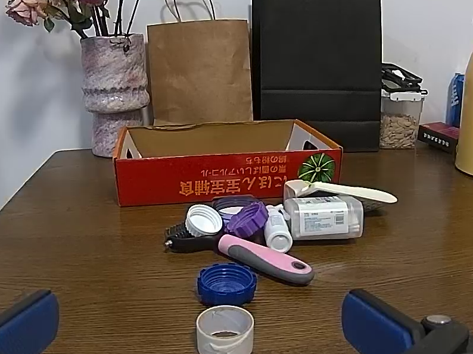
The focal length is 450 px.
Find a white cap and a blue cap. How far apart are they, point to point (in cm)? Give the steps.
White cap: at (204, 219), depth ≈ 49.1 cm
Blue cap: at (226, 284), depth ≈ 39.3 cm
Gap in the image plane ≈ 5.5 cm
Depth gap = 49.1 - 39.3 = 9.8 cm
Total distance = sqrt(gap in the image plane^2 + depth gap^2) = sqrt(5.5^2 + 9.8^2) = 11.2 cm
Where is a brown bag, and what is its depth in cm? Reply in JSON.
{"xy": [199, 71], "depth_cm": 86.5}
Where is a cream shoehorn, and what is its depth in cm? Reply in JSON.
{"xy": [347, 192], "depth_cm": 52.3}
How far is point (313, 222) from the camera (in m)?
0.474
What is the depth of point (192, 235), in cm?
48.8
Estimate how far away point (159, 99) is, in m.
0.897
